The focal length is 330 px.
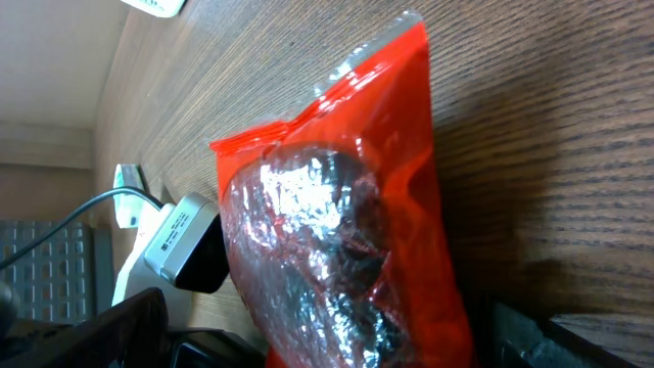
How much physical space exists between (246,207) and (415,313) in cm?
5.8

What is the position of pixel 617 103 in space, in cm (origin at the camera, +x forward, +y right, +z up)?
(7.3, 6.5, 1.8)

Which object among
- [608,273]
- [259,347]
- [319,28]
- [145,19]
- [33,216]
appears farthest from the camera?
[33,216]

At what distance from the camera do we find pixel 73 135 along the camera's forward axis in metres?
0.875

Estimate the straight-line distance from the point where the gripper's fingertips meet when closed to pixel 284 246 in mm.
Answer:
20

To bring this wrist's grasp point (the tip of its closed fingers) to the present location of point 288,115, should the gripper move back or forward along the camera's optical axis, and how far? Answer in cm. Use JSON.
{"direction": "forward", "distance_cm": 7.6}

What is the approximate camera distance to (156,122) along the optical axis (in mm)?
370

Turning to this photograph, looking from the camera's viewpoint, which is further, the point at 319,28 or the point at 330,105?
the point at 319,28

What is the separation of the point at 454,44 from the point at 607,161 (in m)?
0.052

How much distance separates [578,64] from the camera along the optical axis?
0.078 metres

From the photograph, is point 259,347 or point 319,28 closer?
point 319,28

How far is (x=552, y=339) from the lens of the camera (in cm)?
6.6

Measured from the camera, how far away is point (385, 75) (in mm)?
77

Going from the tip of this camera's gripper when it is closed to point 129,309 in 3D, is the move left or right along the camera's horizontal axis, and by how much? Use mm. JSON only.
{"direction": "left", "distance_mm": 46}

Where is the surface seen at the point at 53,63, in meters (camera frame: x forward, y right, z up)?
(0.627, -0.516, 0.228)

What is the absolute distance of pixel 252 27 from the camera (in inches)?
7.92

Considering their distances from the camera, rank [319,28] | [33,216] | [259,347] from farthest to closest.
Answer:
[33,216] → [259,347] → [319,28]

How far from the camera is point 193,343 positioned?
0.136 meters

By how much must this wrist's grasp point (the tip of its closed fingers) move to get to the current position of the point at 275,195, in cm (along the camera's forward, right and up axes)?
(0.1, -1.4, 3.1)

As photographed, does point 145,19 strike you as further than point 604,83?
Yes

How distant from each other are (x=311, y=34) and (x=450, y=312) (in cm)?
13.2

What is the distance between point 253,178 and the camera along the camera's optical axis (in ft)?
0.336

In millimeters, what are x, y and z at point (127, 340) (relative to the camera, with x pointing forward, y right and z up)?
(76, -46, -37)

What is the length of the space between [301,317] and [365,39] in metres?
0.104

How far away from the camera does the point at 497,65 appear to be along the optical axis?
9.2 cm

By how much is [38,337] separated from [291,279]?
157mm

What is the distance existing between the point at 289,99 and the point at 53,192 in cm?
94.3
